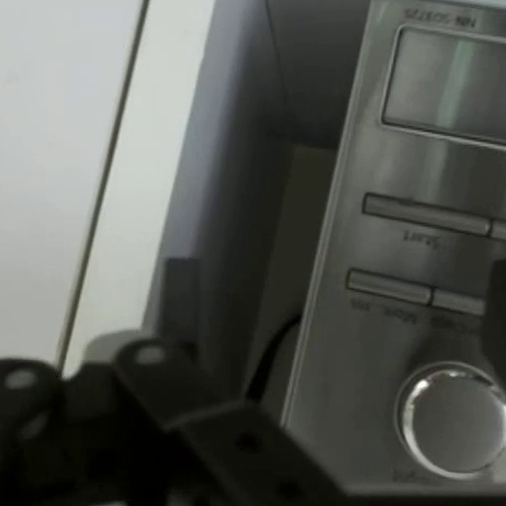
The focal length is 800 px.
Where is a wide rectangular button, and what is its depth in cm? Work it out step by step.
Position in the image: (379, 206)
Edge pixels: (363, 202), (489, 227)
Span in the image = sqrt((489 - 363)^2 + (227 - 202)^2) = 128 px
Real span: about 3.4 cm
Distance from the camera = focal length * real span / span in the image = 800 * 3.4 / 128 = 21.2 cm
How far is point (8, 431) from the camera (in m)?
0.10
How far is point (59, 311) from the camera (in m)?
0.23
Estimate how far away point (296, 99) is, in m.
0.46
